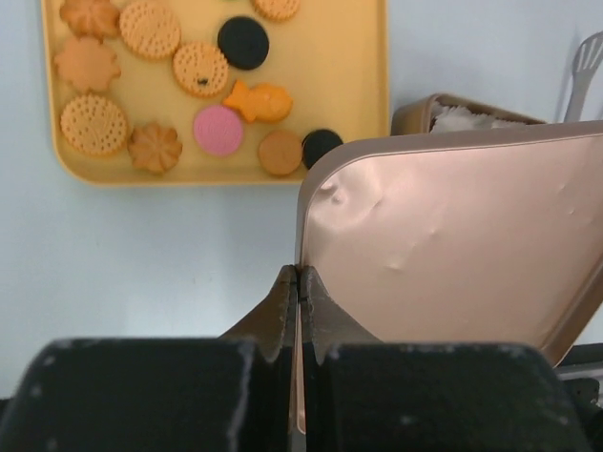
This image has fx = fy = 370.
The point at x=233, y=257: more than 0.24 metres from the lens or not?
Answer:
Yes.
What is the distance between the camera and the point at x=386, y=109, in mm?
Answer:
It's 393 millimetres away.
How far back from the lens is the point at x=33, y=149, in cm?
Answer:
Approximately 29.1 centimetres.
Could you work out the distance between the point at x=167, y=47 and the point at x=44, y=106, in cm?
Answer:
Roughly 10.7 centimetres in a straight line.
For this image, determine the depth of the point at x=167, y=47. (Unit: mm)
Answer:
Maybe 311 millimetres.
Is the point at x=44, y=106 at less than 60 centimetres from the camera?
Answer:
Yes.
